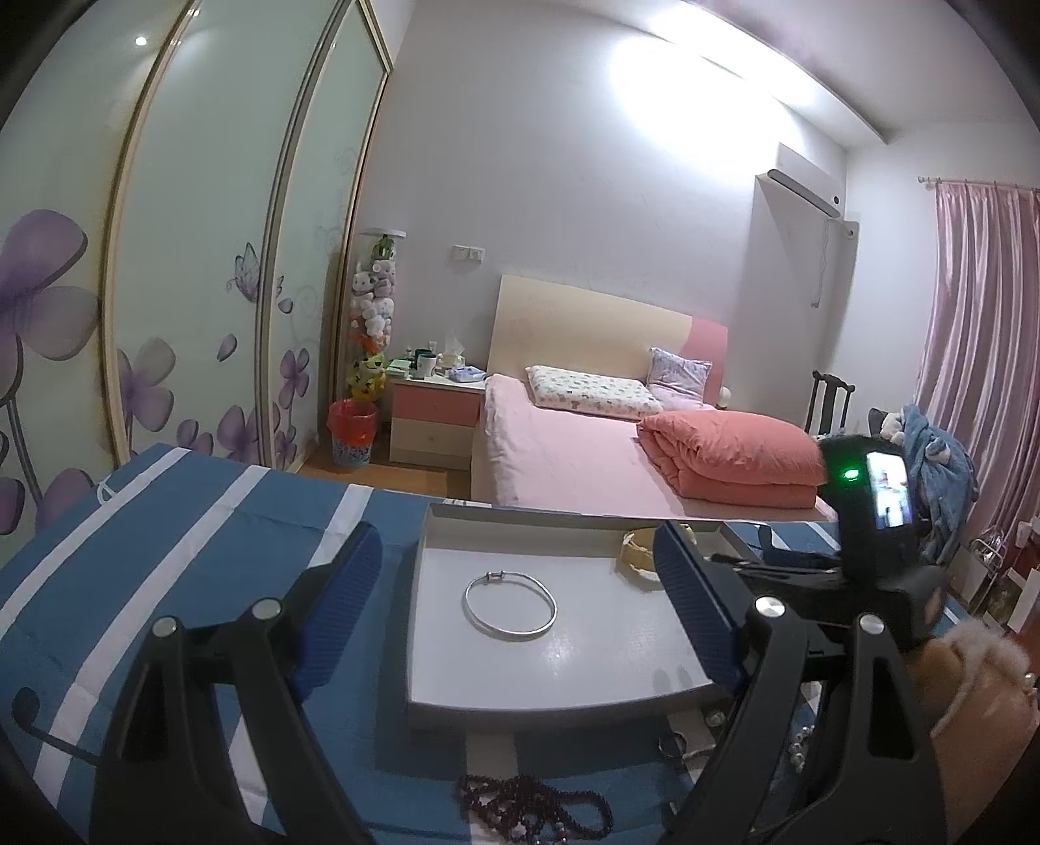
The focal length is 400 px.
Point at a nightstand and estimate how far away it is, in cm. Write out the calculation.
Location: (435, 412)
Edges: (430, 465), (439, 375)
Size in pixels = sqrt((439 - 430)^2 + (465 - 375)^2) = 90 px
Actual size ≈ 46.7 cm
Distance = focal length * actual size / size in pixels = 400 * 46.7 / 90 = 207.6 cm
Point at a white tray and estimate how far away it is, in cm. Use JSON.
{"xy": [615, 655], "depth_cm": 25.0}
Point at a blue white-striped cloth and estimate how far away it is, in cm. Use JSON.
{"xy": [193, 538], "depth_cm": 25.4}
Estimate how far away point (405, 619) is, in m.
0.253
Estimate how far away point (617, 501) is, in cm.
114.9
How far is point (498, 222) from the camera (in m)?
1.995
